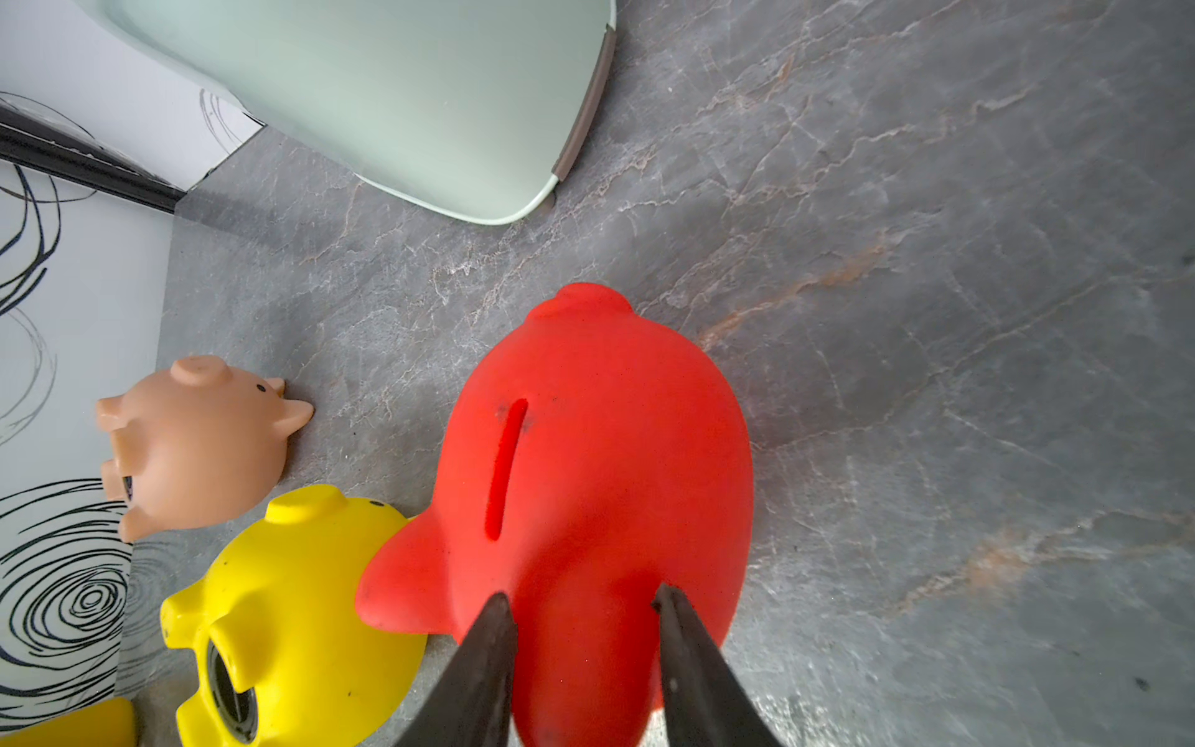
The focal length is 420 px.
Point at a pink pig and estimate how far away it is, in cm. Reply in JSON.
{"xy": [201, 426], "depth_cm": 28.7}
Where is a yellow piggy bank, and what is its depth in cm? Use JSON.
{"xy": [304, 678], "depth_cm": 17.2}
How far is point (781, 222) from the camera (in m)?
0.17
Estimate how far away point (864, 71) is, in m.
0.16
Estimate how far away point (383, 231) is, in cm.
32.5
